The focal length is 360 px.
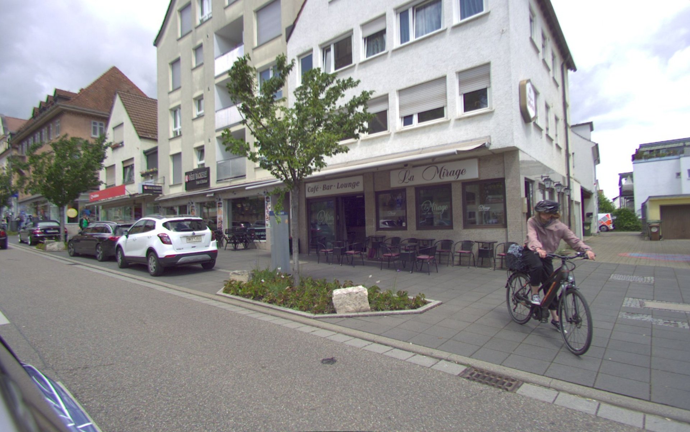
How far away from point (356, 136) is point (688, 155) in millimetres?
46864

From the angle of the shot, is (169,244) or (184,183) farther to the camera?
(184,183)

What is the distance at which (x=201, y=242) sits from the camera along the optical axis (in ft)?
33.3

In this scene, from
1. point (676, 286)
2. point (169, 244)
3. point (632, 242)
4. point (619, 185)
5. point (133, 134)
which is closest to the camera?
point (676, 286)

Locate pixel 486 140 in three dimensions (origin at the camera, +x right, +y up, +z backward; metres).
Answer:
(3.92, 1.91, -9.56)

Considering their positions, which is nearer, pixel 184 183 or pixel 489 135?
pixel 489 135

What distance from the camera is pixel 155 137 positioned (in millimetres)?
24968

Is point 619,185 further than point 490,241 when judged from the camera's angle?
Yes

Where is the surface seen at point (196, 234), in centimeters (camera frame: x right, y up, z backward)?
(-404, -54, -1011)

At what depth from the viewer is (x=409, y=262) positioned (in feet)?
34.5

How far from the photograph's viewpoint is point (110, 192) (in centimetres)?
2540

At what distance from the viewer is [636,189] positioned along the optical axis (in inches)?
1613

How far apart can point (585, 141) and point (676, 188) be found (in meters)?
22.0

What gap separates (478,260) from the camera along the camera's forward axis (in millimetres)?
10350

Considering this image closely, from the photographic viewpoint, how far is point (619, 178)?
1753 inches

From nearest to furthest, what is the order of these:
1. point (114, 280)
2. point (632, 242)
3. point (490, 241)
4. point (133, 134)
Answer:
1. point (114, 280)
2. point (490, 241)
3. point (632, 242)
4. point (133, 134)

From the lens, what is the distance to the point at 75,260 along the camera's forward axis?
1332 centimetres

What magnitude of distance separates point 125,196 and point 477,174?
22.1 metres

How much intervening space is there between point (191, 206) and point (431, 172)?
14165 millimetres

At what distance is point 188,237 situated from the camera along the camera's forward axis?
9.83 meters

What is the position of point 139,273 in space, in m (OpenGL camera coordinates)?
(-5.56, -1.58, -9.96)

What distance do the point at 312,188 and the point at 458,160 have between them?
19.9ft

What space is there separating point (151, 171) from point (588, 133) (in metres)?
32.9
